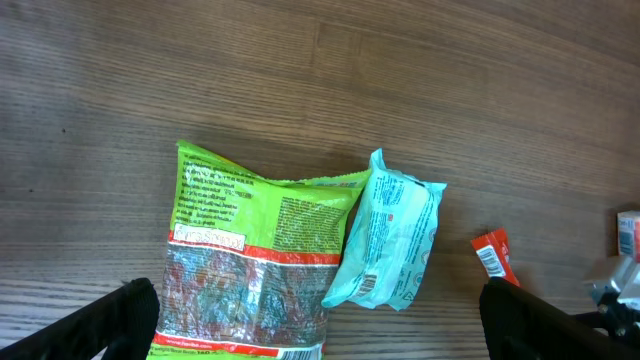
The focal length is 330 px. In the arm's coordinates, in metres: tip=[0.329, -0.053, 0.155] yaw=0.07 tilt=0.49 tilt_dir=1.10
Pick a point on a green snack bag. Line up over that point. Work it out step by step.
Green snack bag: at (256, 230)
Where the gripper would land: (267, 221)
Error right in the image ≈ -0.007 m
Error up in the image ≈ -0.006 m
Image right, in the arm's axes = (cos(yaw), sin(yaw)) = (cos(0.07), sin(0.07)) = (0.998, 0.070)
Image up, in the arm's axes = (-sin(yaw), cos(yaw)) = (-0.070, 0.998)
Move = error right * image right + error up * image up = -0.007 * (0.998, 0.070) + (-0.006) * (-0.070, 0.998) = (-0.007, -0.006) m
New position = tip + move = (0.329, -0.053) + (-0.007, -0.006) = (0.322, -0.059) m
Length of the move = sqrt((-0.007)^2 + (-0.006)^2) = 0.009 m
Lined up before moving (within 0.02 m)? 0.009 < 0.02, so yes
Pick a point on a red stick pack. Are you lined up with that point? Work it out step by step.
Red stick pack: at (490, 245)
Where the gripper would land: (267, 221)
Error right in the image ≈ 0.212 m
Error up in the image ≈ -0.034 m
Image right, in the arm's axes = (cos(yaw), sin(yaw)) = (cos(0.07), sin(0.07)) = (0.998, 0.070)
Image up, in the arm's axes = (-sin(yaw), cos(yaw)) = (-0.070, 0.998)
Move = error right * image right + error up * image up = 0.212 * (0.998, 0.070) + (-0.034) * (-0.070, 0.998) = (0.214, -0.019) m
New position = tip + move = (0.329, -0.053) + (0.214, -0.019) = (0.543, -0.072) m
Length of the move = sqrt(0.214^2 + (-0.019)^2) = 0.215 m
Lined up (within 0.02 m)? 0.215 >= 0.02, so no
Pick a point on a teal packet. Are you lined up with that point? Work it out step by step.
Teal packet: at (390, 243)
Where the gripper would land: (267, 221)
Error right in the image ≈ 0.093 m
Error up in the image ≈ -0.020 m
Image right, in the arm's axes = (cos(yaw), sin(yaw)) = (cos(0.07), sin(0.07)) = (0.998, 0.070)
Image up, in the arm's axes = (-sin(yaw), cos(yaw)) = (-0.070, 0.998)
Move = error right * image right + error up * image up = 0.093 * (0.998, 0.070) + (-0.020) * (-0.070, 0.998) = (0.094, -0.013) m
New position = tip + move = (0.329, -0.053) + (0.094, -0.013) = (0.423, -0.066) m
Length of the move = sqrt(0.094^2 + (-0.013)^2) = 0.095 m
Lined up (within 0.02 m)? 0.095 >= 0.02, so no
